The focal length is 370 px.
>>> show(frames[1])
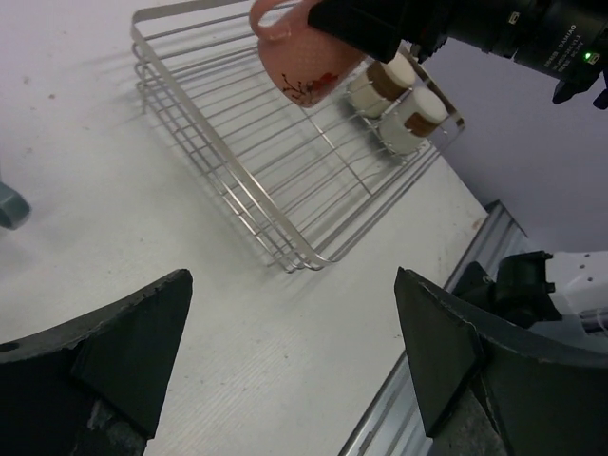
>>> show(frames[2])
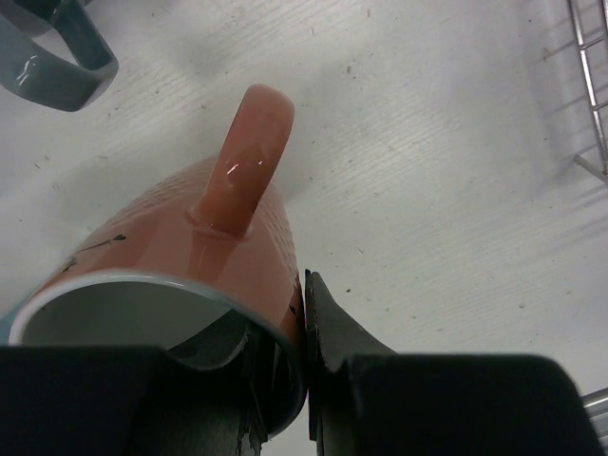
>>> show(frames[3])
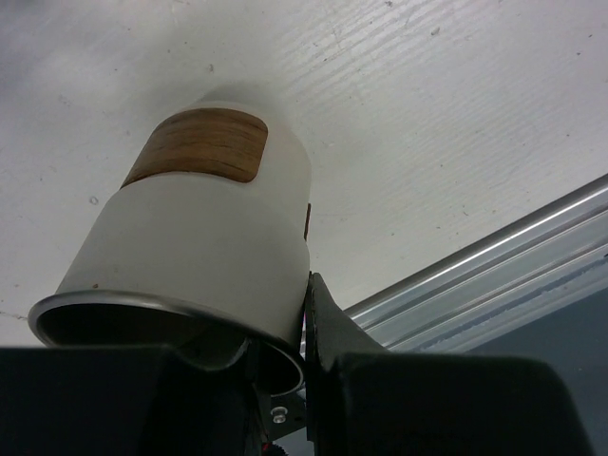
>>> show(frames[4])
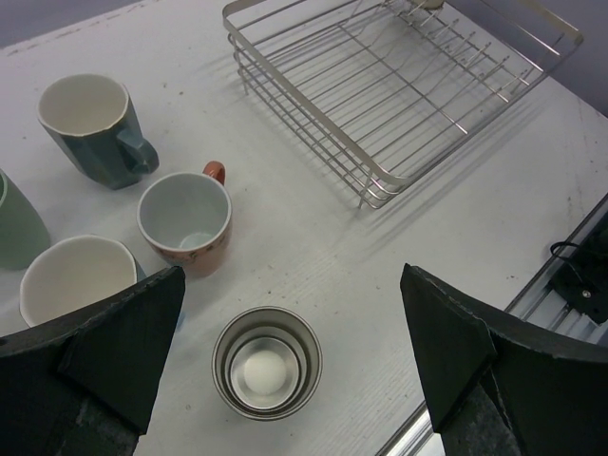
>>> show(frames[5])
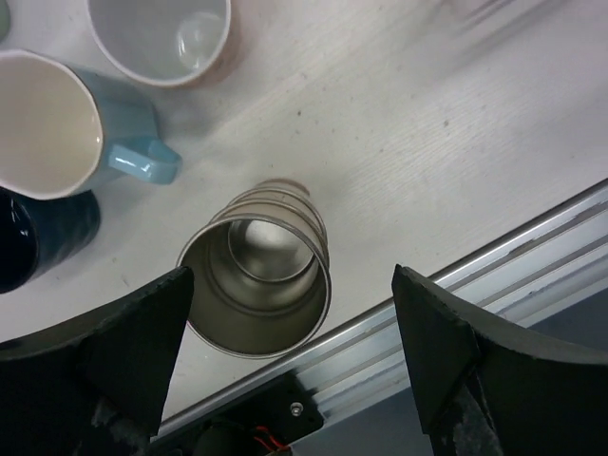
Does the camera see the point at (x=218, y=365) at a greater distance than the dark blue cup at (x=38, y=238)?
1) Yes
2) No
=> 1)
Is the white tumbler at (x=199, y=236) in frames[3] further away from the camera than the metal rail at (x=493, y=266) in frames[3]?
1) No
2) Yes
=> 1)
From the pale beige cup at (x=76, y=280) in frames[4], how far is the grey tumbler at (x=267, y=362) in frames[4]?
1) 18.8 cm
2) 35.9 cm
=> 1)
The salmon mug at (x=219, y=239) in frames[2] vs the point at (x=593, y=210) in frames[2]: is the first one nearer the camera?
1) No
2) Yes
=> 2)
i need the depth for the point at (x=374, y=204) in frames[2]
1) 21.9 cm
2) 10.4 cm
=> 1)
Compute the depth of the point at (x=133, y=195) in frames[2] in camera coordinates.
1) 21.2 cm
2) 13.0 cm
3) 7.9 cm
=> 1)
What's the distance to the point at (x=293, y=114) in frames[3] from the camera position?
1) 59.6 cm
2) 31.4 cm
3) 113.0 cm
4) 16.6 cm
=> 4)
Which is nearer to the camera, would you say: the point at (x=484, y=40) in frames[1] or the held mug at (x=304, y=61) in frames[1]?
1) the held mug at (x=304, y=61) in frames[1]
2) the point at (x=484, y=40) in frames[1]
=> 2)
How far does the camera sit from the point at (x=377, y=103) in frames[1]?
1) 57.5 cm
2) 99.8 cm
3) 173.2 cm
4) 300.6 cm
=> 1)
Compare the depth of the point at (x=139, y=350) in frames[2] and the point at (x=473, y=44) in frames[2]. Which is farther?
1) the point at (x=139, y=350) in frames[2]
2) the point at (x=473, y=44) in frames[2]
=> 2)
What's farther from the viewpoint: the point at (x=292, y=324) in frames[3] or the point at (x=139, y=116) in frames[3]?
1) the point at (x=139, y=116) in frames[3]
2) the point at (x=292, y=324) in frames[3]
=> 1)
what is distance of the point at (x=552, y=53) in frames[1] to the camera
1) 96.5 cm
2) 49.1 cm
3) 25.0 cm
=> 3)
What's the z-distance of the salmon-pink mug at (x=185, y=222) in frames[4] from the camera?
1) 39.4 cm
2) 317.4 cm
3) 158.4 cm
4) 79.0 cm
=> 1)
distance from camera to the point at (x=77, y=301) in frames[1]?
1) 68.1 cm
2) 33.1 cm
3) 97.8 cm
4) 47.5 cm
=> 2)
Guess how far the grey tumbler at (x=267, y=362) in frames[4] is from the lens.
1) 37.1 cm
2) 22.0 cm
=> 1)
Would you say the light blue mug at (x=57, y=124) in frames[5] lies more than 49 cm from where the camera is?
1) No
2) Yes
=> 1)
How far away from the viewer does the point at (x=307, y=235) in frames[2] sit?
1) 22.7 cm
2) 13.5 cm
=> 1)
